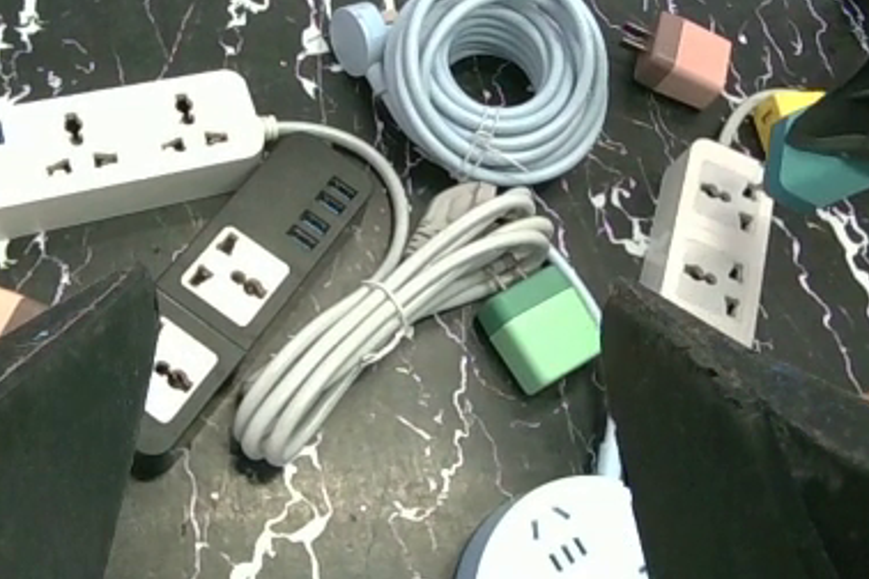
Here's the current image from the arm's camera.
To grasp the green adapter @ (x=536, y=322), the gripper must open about 4.4 cm.
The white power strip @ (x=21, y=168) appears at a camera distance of 38.0 cm.
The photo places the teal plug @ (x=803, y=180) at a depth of 38.7 cm.
